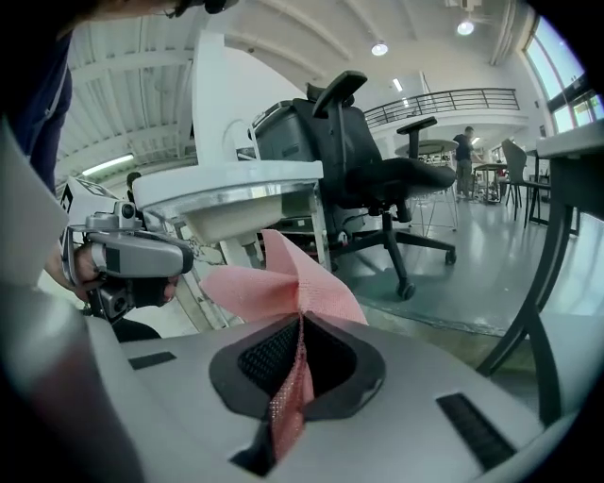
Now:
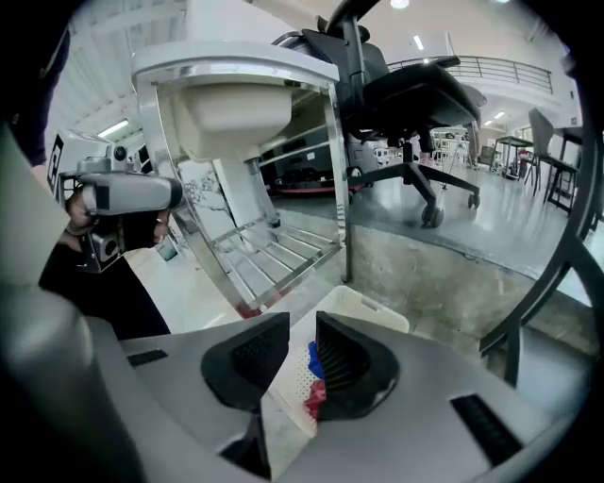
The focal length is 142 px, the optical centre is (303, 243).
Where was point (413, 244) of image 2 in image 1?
[388, 316]
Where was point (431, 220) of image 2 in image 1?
[403, 295]
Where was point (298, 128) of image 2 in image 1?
[288, 213]
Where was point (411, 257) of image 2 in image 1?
[386, 326]
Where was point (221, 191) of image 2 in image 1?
[219, 247]
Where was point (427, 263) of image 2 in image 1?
[400, 331]
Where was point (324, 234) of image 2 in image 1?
hidden
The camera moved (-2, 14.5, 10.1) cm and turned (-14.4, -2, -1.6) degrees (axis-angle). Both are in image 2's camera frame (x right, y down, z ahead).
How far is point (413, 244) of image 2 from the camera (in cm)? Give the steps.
Same point in image 1: (388, 316)
Lens distortion: too large to triangulate
Depth ≈ 34.3 cm
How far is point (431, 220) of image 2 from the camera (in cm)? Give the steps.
Same point in image 1: (403, 295)
Lens distortion: too large to triangulate
Depth ≈ 32.2 cm
